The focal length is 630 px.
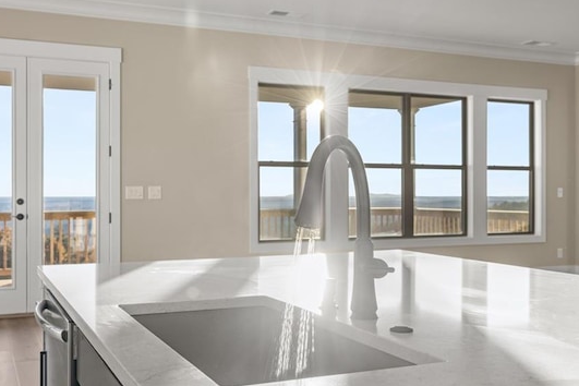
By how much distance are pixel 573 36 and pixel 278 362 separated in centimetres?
661

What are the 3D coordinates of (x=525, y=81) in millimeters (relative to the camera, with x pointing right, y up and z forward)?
(2786, 1324, 7511)

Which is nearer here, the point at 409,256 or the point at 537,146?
the point at 409,256

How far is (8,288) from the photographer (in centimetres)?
509

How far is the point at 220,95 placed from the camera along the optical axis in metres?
5.91

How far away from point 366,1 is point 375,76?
1290mm

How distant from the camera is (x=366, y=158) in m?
6.79

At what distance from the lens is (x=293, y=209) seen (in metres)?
6.33

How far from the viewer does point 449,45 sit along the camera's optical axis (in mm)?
6987

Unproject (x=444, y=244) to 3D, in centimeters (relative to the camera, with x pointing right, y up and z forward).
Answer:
(171, -57, 700)

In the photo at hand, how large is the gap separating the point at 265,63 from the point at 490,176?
3.06 meters

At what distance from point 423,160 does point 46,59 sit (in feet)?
13.3

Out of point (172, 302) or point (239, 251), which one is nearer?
point (172, 302)

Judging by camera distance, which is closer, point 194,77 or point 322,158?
point 322,158

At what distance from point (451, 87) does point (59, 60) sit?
4.18 metres

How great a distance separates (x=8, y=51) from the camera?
5080mm

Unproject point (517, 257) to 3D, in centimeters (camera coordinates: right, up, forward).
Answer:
(267, -76, 747)

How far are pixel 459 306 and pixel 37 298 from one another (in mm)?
4615

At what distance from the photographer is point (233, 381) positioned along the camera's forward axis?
54.1 inches

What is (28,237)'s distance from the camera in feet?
17.0

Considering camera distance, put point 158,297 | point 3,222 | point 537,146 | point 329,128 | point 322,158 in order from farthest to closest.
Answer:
point 537,146, point 329,128, point 3,222, point 158,297, point 322,158

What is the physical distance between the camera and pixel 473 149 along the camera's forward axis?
23.5 feet

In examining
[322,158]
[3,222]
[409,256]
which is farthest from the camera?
[3,222]
